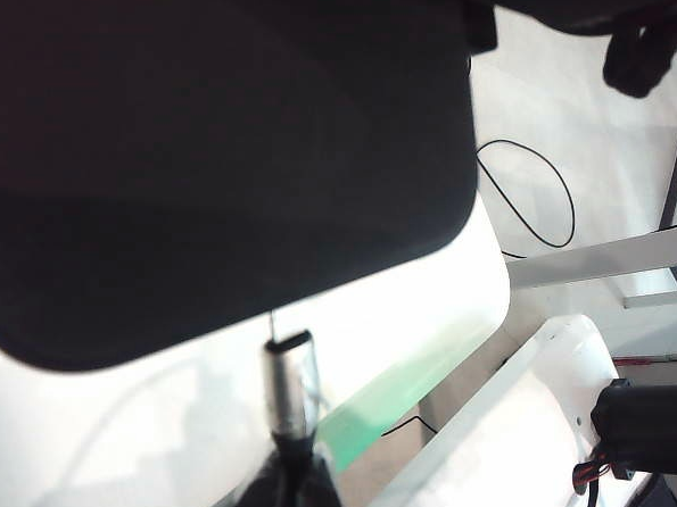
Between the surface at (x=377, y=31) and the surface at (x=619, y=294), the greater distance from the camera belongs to the surface at (x=619, y=294).
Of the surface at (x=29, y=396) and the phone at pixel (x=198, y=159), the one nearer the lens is the phone at pixel (x=198, y=159).
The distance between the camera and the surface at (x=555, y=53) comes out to 212.8 centimeters.
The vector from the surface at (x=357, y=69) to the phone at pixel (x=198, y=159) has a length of 2.9 centimeters.
